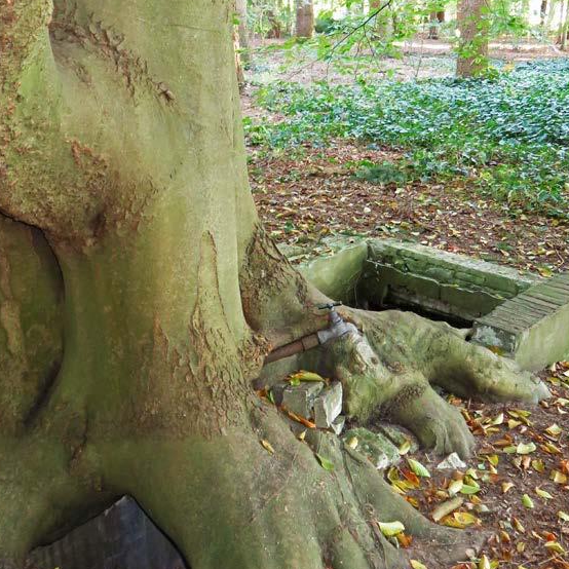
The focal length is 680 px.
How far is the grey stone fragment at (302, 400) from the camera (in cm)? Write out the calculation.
Edges: (282, 391), (321, 391)
Actual size ≈ 18.0 cm
Apparent size = 321 - 282 = 39 px
Distance = focal length × actual size / apparent size = 680 × 18.0 / 39 = 313.8 cm
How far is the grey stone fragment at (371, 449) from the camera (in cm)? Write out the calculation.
Edges: (345, 430), (393, 466)
Actual size ≈ 29.3 cm
Apparent size = √((393 - 345)² + (466 - 430)²) = 60 px
Distance = focal length × actual size / apparent size = 680 × 29.3 / 60 = 332.1 cm
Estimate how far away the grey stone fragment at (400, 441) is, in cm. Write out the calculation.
Edges: (386, 424), (414, 452)
Actual size ≈ 20.2 cm
Apparent size = √((414 - 386)² + (452 - 424)²) = 40 px
Distance = focal length × actual size / apparent size = 680 × 20.2 / 40 = 343.4 cm
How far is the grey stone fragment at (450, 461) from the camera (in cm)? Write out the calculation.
Edges: (437, 465), (467, 466)
Actual size ≈ 14.5 cm
Apparent size = √((467 - 437)² + (466 - 465)²) = 30 px
Distance = focal length × actual size / apparent size = 680 × 14.5 / 30 = 328.7 cm
